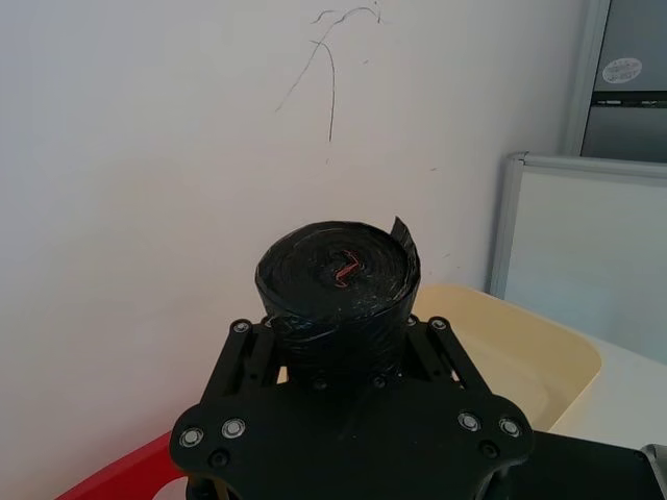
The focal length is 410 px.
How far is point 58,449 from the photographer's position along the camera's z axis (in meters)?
0.380

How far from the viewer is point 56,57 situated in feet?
0.935

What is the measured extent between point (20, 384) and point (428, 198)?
1.726 ft

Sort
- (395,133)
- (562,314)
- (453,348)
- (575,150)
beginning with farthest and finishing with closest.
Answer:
(575,150) → (562,314) → (395,133) → (453,348)

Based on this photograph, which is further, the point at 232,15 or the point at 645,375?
the point at 645,375

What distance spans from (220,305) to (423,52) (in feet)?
1.302

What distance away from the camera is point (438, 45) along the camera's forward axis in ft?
1.746

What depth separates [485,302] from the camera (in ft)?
1.970

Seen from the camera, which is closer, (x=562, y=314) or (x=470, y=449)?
(x=470, y=449)

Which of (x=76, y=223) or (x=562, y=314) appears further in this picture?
(x=562, y=314)

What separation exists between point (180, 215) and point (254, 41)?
17.3 centimetres

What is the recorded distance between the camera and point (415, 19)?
49.1cm

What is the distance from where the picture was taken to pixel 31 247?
0.317 m

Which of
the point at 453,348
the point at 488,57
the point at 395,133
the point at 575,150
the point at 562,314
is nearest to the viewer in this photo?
the point at 453,348

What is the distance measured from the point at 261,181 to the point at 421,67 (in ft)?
0.879

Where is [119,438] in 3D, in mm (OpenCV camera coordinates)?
(-220, 198, 415)

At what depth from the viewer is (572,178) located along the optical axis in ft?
2.160

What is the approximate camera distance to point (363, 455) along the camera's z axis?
0.098 meters

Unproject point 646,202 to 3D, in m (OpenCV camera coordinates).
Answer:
(0.458, -0.060, 0.597)

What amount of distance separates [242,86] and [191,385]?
32.0cm

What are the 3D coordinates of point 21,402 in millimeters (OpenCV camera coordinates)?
(-268, 136, 348)

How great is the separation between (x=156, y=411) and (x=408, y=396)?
0.406 metres

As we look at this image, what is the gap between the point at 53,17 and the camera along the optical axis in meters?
0.276
